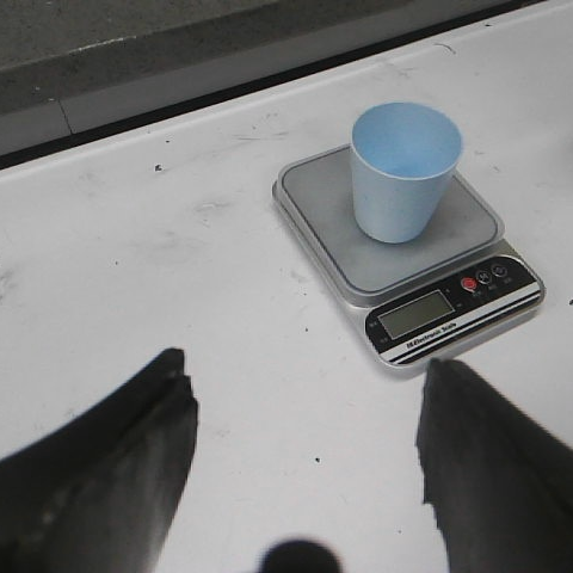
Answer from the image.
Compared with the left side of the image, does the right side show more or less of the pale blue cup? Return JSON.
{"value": "more"}
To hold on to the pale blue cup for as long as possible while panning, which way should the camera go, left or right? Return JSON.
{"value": "right"}
